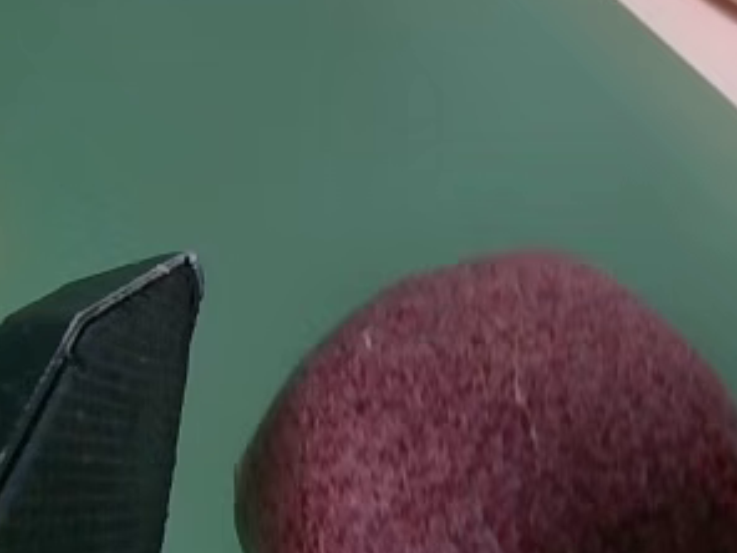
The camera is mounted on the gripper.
Q1. Tell me the distance from the viewpoint to the point at (x=713, y=36).
A1. Approximately 20.8 cm.

Q2. Tell me the distance from the viewpoint to the point at (x=720, y=173).
A2. Approximately 18.2 cm.

Q3. Tell me the distance from the viewpoint to the point at (x=486, y=402).
A3. Approximately 9.4 cm.

Q4. Tell me the distance from the viewpoint to the point at (x=414, y=349).
A4. Approximately 9.9 cm.

Q5. Tell me the distance from the viewpoint to the point at (x=693, y=138).
A5. Approximately 18.7 cm.

Q6. Tell me the distance from the viewpoint to the point at (x=48, y=511).
A6. Approximately 6.7 cm.

Q7. Camera-to-point at (x=626, y=103) range?
A7. Approximately 19.3 cm.

